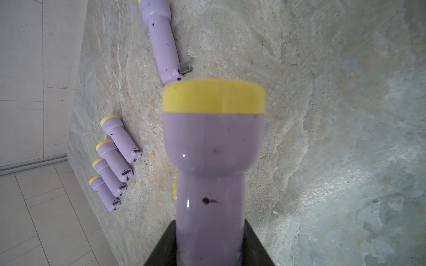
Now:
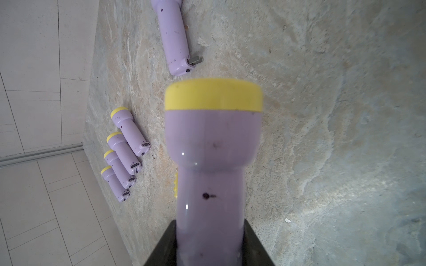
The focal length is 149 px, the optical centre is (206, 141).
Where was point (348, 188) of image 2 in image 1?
[323, 178]
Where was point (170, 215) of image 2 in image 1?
[164, 220]
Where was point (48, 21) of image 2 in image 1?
[32, 30]
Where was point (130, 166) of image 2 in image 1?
[122, 173]
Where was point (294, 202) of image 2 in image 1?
[279, 195]
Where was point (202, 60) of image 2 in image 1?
[191, 70]
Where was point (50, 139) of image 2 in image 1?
[30, 150]
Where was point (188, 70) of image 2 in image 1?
[178, 79]
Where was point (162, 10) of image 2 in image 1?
[153, 24]
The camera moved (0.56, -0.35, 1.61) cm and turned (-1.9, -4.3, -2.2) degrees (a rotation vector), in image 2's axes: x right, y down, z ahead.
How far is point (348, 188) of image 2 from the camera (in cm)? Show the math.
Match in image 1: (323, 178)
Lens distortion: small
With the camera's turn undone = (323, 178) rotated by (1.9, 4.3, 2.2) degrees = (340, 180)
Parallax in x = 340 - 348 = -8 px, too small to triangulate
Depth ≈ 15.4 cm
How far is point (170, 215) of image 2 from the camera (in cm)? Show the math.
Match in image 1: (164, 220)
Lens distortion: small, but non-square pixels can throw off triangulation
Depth ≈ 38.1 cm
